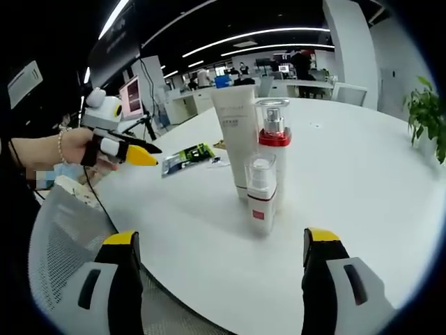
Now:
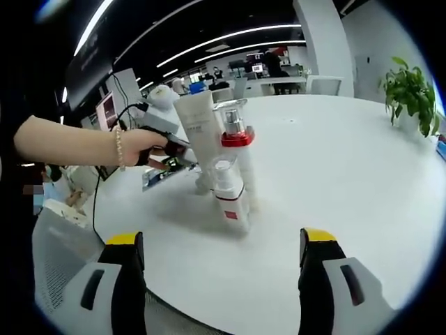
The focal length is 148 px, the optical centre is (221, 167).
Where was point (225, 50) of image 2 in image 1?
[252, 47]
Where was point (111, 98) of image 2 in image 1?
[136, 81]
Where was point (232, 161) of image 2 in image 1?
[272, 161]
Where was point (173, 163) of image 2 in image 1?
[196, 154]
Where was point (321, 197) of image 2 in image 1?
[341, 208]
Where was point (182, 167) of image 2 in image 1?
[205, 159]
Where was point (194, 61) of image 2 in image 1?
[221, 55]
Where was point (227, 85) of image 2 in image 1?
[253, 82]
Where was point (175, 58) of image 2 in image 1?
[201, 50]
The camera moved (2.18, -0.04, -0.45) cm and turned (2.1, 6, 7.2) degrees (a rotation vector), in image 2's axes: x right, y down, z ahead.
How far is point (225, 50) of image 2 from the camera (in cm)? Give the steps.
Match in image 1: (252, 47)
Lens distortion: too large to triangulate
Depth by eye ≈ 414.8 cm
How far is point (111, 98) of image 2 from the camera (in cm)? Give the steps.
Match in image 1: (136, 81)
Lens distortion: too large to triangulate
Depth by eye ≈ 56.2 cm
